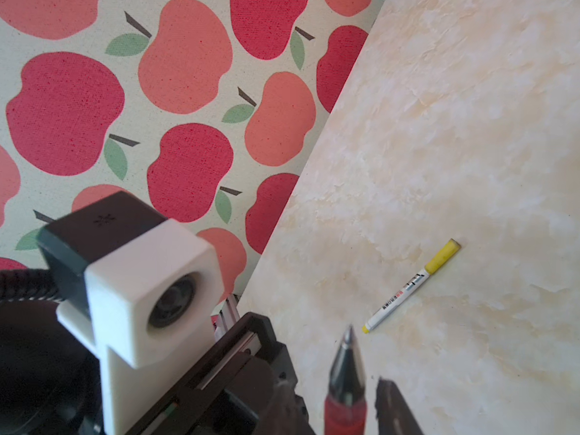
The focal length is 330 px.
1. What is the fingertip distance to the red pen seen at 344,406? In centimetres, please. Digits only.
2.6
